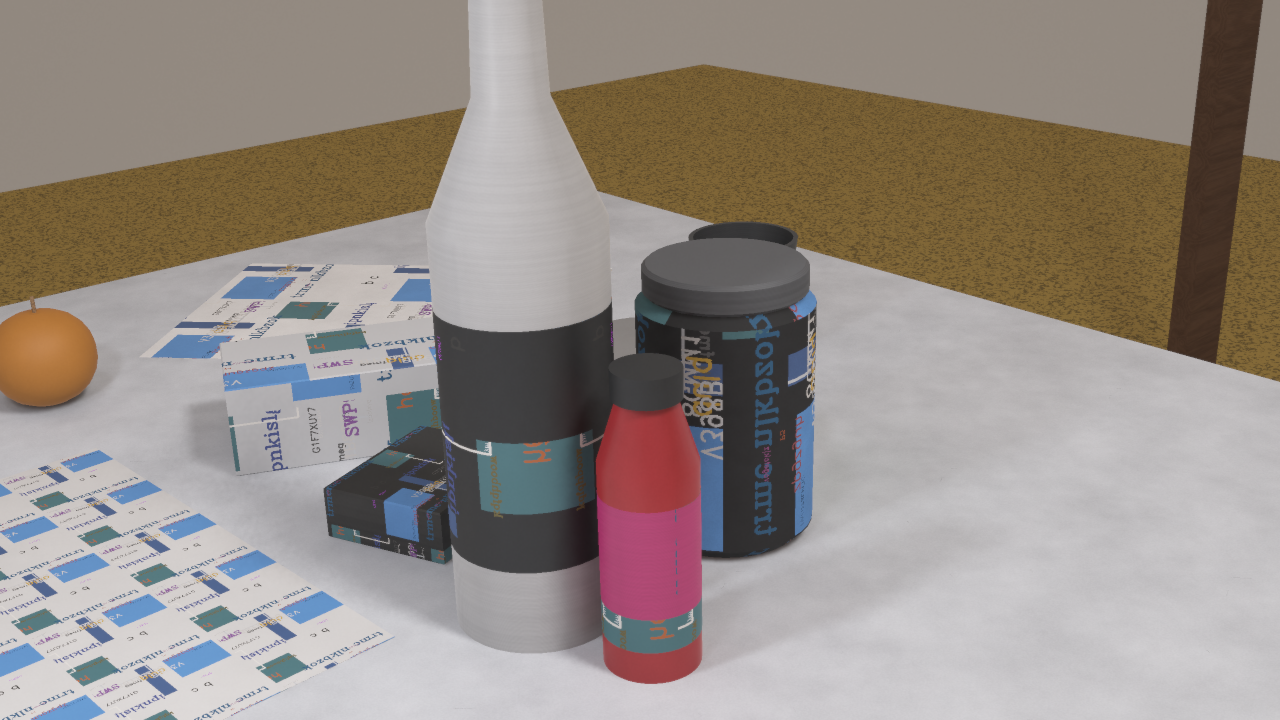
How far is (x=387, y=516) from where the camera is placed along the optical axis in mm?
712

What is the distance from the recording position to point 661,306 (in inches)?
26.49

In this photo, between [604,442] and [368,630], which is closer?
[604,442]

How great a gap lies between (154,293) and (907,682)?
0.726m

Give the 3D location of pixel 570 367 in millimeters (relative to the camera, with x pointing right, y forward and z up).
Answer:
(-28, 589, -3)

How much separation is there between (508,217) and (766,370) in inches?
6.40

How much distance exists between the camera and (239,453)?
2.625ft

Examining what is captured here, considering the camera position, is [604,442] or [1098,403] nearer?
[604,442]

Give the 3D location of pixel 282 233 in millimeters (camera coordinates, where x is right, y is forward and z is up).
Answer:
(-1105, 4463, 391)

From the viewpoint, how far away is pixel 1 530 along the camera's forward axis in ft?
2.464

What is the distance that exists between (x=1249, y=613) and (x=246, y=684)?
0.443 m

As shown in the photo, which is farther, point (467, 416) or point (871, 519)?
point (871, 519)

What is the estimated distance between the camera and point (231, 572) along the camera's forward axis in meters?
0.704

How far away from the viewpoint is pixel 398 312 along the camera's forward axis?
41.56 inches

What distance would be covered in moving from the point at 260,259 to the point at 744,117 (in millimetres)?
4843

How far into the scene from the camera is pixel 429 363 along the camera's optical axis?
0.816 metres

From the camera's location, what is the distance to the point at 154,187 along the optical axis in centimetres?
504.1
